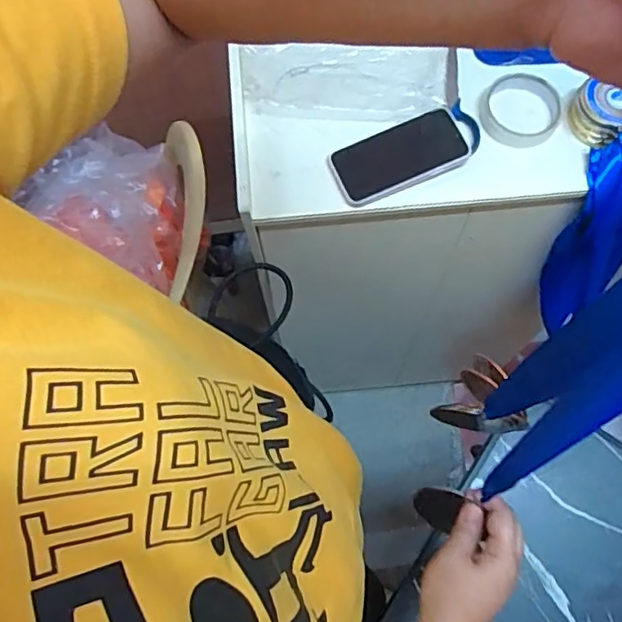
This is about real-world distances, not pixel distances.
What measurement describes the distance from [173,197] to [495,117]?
0.434 m

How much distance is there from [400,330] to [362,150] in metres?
0.420

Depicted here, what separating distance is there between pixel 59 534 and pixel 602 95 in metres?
0.646

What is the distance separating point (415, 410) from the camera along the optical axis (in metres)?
1.250

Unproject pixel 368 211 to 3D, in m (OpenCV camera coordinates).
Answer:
(0.061, -0.106, 0.614)

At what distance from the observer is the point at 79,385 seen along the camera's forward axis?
0.213m

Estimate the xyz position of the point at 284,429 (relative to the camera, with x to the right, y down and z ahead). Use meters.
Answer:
(-0.017, 0.075, 0.365)

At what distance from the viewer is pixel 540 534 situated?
0.610m

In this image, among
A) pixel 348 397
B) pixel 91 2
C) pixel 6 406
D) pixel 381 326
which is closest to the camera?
pixel 6 406

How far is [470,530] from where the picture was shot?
0.457 m

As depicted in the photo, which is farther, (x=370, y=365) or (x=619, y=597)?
(x=370, y=365)

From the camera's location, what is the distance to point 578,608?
0.584 m

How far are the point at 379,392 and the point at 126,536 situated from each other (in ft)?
3.543

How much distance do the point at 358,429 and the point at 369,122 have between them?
803 mm

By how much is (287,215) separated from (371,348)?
0.486m

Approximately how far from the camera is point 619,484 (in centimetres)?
63.0

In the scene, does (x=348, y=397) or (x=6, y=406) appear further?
(x=348, y=397)

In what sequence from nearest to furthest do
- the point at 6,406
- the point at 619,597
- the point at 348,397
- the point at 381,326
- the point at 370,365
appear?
the point at 6,406 → the point at 619,597 → the point at 381,326 → the point at 370,365 → the point at 348,397

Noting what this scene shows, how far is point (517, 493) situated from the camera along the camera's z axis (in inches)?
24.45

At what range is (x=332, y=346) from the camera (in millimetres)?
1079

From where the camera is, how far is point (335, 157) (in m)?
0.625

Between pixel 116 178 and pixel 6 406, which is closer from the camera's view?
pixel 6 406

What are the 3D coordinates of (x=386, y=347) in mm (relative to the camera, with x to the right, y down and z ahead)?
(135, 65, 1029)
